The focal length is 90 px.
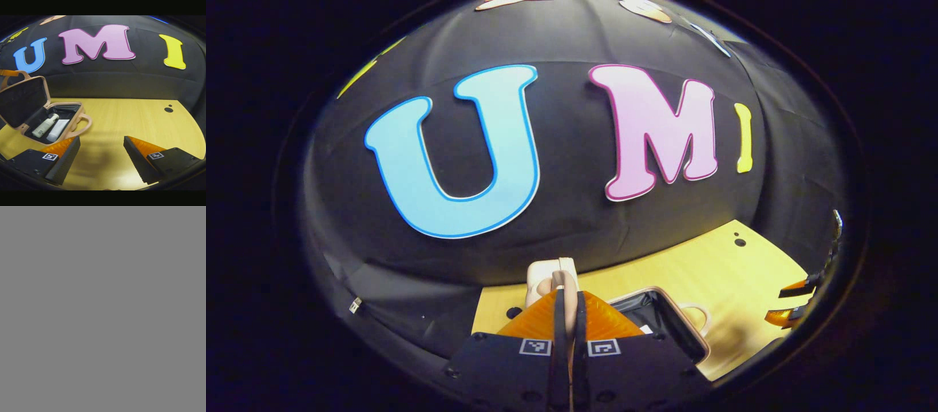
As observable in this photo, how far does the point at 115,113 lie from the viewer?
428mm

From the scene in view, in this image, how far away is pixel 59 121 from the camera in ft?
1.23

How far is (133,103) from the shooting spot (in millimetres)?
492

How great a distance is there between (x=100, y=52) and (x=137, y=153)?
0.46m

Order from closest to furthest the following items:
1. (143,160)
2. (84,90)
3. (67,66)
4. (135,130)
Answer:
1. (143,160)
2. (135,130)
3. (67,66)
4. (84,90)

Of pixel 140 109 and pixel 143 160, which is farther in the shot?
pixel 140 109

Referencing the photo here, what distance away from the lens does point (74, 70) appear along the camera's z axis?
0.44 meters

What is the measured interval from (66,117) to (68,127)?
142mm

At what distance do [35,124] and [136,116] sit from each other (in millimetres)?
502

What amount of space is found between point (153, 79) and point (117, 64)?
235 millimetres

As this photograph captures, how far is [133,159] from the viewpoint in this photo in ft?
0.28

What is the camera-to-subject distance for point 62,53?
1.174 feet

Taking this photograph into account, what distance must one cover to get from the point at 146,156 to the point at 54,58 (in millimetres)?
586

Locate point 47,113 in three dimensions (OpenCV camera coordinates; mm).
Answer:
(-304, 60, 398)

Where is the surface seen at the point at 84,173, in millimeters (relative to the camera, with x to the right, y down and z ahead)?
(-50, 231, 160)

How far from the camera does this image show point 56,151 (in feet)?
0.26

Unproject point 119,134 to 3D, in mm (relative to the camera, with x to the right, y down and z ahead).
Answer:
(64, 137, 307)

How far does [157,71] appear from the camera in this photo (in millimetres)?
386

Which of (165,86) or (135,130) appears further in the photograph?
(165,86)

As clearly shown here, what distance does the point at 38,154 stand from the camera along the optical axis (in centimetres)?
5.4

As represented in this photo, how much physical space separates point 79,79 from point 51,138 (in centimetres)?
39.0

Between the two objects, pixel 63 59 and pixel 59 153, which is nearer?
pixel 59 153

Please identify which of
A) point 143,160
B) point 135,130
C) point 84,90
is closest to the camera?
point 143,160
